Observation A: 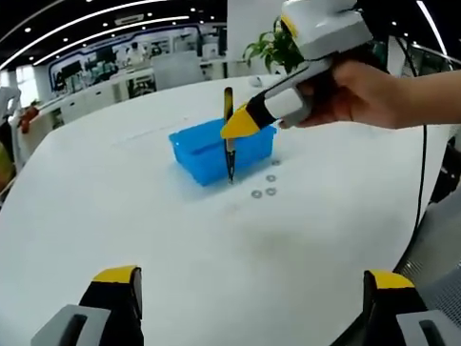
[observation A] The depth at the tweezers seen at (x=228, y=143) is 8.8 inches.
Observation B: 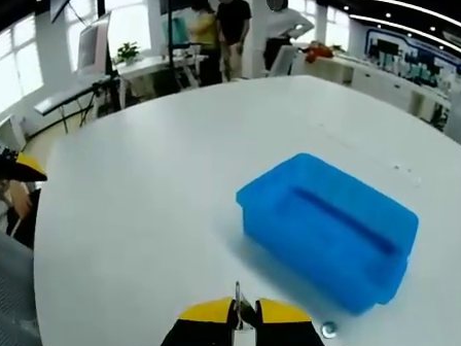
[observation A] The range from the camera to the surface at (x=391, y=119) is 5.4 inches.
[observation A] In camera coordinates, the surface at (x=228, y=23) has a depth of 114.1 inches.
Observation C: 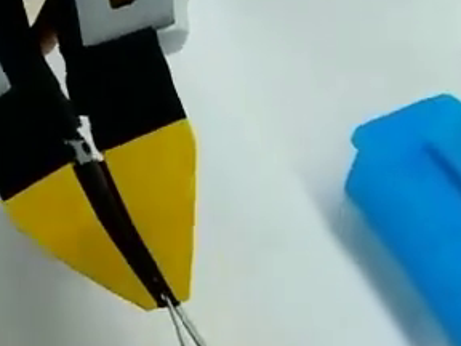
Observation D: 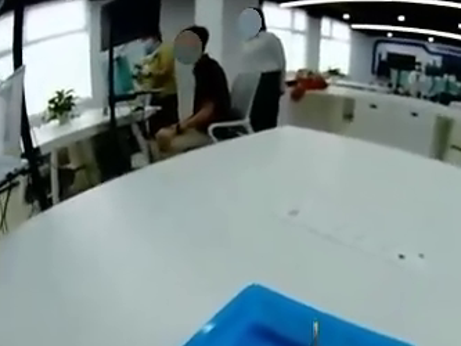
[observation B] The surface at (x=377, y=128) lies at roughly 18.8 inches from the camera.
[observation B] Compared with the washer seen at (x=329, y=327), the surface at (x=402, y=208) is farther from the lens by 1.5 inches.
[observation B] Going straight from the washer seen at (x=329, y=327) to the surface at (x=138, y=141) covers 17.4 inches.
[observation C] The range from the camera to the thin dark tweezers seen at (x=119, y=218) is 3.1 inches.
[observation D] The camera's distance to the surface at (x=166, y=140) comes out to 79.1 inches.
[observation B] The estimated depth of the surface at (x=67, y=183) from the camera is 12.5 inches.
